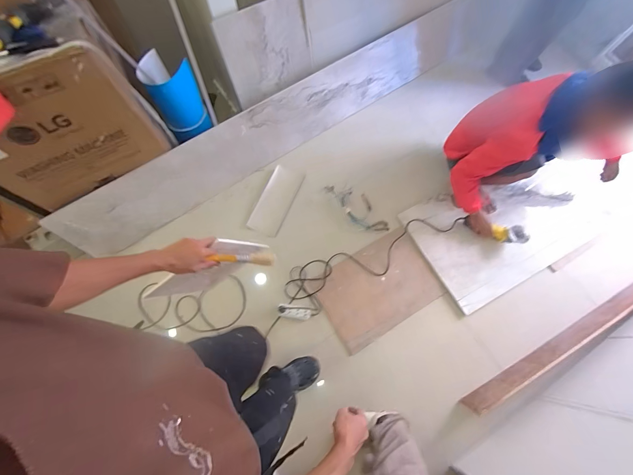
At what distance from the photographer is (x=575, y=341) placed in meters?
1.22

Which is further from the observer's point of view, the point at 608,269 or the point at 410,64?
the point at 410,64

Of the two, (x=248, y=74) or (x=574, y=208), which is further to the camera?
(x=574, y=208)

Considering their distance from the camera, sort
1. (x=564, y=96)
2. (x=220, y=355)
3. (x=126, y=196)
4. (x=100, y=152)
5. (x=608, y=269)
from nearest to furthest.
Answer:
1. (x=220, y=355)
2. (x=564, y=96)
3. (x=100, y=152)
4. (x=126, y=196)
5. (x=608, y=269)

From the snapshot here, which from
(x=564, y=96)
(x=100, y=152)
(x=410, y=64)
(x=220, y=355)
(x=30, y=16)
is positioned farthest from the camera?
(x=410, y=64)

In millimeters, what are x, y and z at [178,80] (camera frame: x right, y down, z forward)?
(-573, -649, 1226)

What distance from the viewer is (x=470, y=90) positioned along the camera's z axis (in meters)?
1.79

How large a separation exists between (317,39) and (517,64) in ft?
3.90

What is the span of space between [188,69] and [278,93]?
15.56 inches

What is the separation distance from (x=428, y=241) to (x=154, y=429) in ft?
4.60

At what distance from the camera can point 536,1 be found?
146.8 cm

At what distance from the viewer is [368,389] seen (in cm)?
126.6

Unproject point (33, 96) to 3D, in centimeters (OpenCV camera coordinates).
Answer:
(-81.4, -40.7, 85.0)

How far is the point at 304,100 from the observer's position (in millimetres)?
1499

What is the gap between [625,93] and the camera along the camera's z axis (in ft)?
2.75

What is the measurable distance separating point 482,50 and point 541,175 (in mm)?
819

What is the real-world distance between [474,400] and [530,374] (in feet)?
0.81

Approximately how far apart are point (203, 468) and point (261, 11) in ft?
4.79

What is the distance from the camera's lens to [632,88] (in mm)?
826

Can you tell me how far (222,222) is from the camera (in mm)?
1567

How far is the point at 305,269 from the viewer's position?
145.7cm

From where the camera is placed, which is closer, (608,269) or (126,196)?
(126,196)

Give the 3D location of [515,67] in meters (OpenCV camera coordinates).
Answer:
(1.159, -0.991, 1.725)
